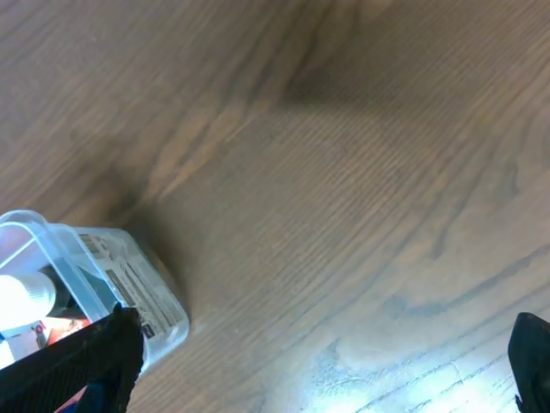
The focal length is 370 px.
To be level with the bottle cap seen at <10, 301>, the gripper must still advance 86 millimetres.
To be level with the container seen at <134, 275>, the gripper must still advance 151 millimetres.
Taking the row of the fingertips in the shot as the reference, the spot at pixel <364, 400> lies below it.
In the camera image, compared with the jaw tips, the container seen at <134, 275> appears higher.
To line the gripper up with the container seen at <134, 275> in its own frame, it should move 140 millimetres to the left and 88 millimetres down.
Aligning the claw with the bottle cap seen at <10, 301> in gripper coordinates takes 171 millimetres to the left and 59 millimetres down.
